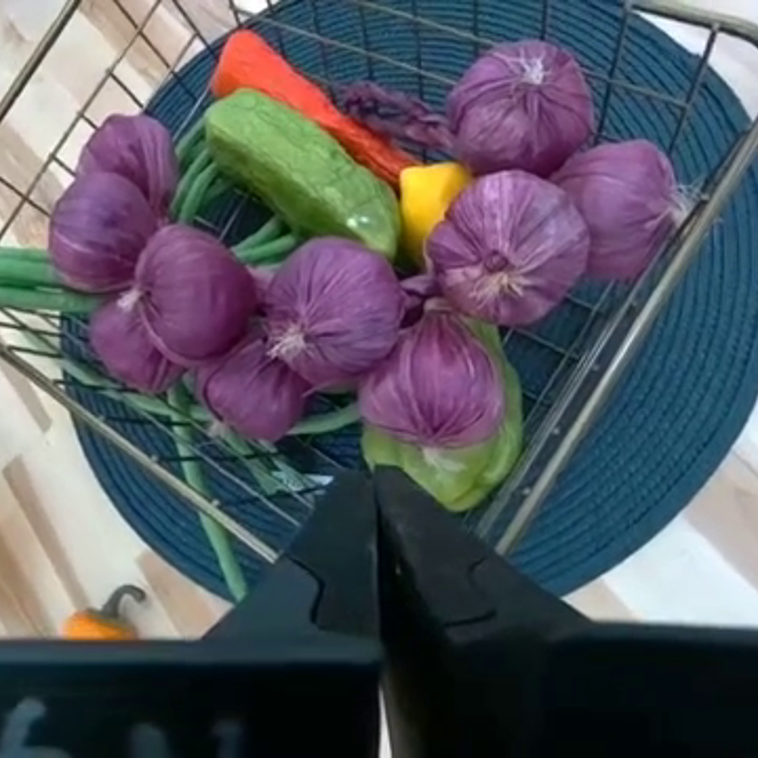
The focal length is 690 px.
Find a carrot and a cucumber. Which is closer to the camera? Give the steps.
Carrot: at (251, 66), depth ≈ 34.4 cm
Cucumber: at (270, 146), depth ≈ 30.8 cm
Compare the depths: 30.8 < 34.4
Closer to the camera: cucumber
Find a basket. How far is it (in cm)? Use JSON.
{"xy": [405, 43], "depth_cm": 39.6}
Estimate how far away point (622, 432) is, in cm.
30.5
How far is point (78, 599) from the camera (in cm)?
37.6
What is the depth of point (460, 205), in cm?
22.2
